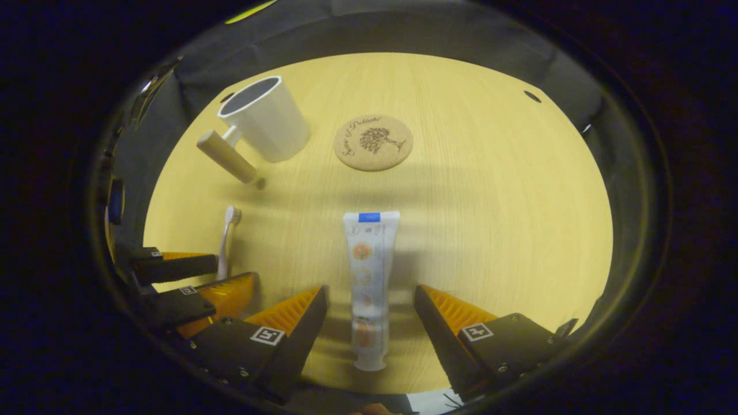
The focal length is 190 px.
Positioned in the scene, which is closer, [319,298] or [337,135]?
[319,298]

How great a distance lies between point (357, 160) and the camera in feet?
0.629

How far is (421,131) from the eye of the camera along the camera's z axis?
201mm

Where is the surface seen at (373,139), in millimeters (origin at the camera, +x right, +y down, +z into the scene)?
(5, -97, 201)

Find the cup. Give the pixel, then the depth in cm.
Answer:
[264, 118], 12.9 cm

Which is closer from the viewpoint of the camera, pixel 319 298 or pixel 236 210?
pixel 319 298

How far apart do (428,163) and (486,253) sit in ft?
0.398

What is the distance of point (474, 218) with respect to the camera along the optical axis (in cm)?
16.2

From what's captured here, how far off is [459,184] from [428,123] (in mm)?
103

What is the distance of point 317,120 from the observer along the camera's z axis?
21.9cm

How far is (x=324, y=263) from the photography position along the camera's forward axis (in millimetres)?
161

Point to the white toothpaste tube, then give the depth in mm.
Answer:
(368, 277), 141 mm

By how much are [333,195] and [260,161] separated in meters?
0.123

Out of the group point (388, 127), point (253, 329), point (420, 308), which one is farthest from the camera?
point (388, 127)

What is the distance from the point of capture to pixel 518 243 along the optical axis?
148mm

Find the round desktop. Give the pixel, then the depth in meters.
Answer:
[490,202], 0.165 meters

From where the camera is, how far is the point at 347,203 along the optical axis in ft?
0.584

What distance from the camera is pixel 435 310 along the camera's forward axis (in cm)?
10.0

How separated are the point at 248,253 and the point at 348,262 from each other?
0.378ft

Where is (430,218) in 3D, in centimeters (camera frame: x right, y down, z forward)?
(5.8, 0.7, 16.7)
